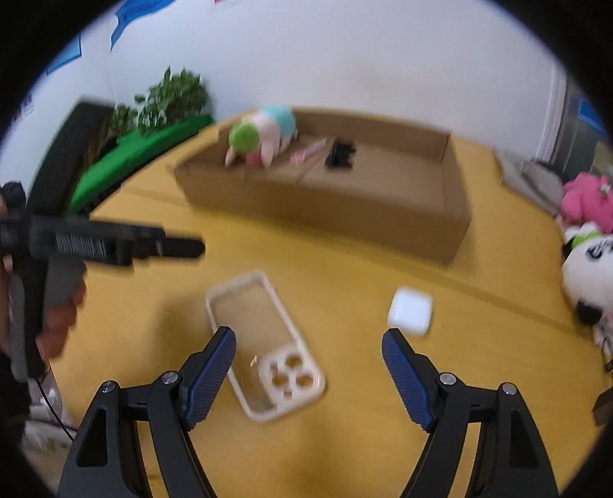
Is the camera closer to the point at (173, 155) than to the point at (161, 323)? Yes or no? no
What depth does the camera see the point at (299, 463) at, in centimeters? 11.9 cm
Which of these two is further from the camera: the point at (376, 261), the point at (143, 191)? the point at (143, 191)
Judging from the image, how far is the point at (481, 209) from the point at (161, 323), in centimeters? 48.4 cm
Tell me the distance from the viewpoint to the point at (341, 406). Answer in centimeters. 14.9 cm
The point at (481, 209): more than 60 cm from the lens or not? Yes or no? no
